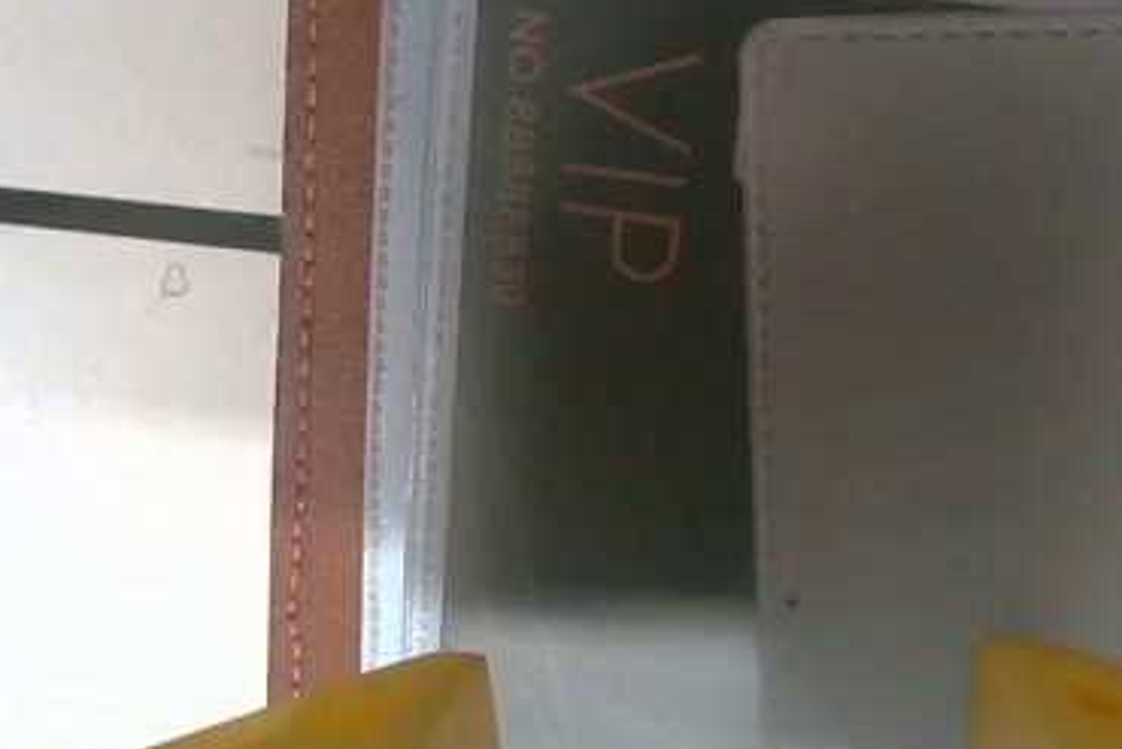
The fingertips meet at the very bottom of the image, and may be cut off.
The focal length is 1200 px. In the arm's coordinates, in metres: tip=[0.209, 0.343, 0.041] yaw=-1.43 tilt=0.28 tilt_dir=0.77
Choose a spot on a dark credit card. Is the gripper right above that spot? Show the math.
Dark credit card: at (598, 486)
Spot straight below the gripper: (748, 643)
Error right in the picture ≈ -0.013 m
Error up in the picture ≈ 0.012 m
Picture right, in the arm's axes = (cos(yaw), sin(yaw)) = (cos(-1.43), sin(-1.43)) = (0.140, -0.990)
Picture up, in the arm's axes = (-sin(yaw), cos(yaw)) = (0.990, 0.140)
Move = error right × picture right + error up × picture up = -0.013 × (0.140, -0.990) + 0.012 × (0.990, 0.140) = (0.010, 0.015) m
Target = tip + move = (0.209, 0.343) + (0.010, 0.015) = (0.219, 0.358) m
Distance to move = √(0.010² + 0.015²) = 0.018 m
Lined up (within 0.02 m)? 0.018 < 0.02, so yes
